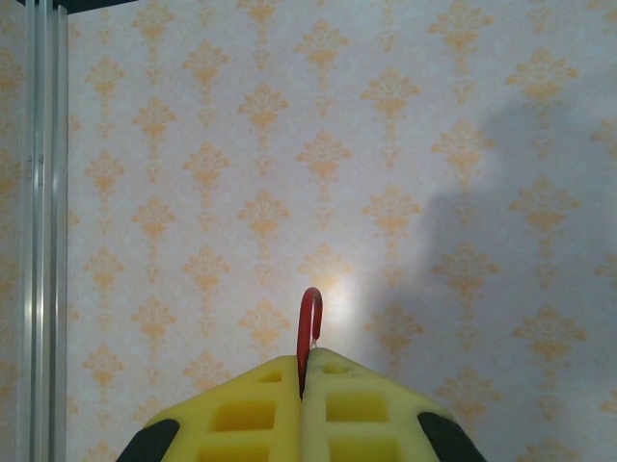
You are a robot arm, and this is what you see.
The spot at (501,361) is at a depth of 36.5 cm.
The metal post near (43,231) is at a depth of 47.1 cm.
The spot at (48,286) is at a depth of 47.2 cm.
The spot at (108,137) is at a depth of 48.4 cm.
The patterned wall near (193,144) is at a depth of 45.5 cm.
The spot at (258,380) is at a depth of 7.6 cm.
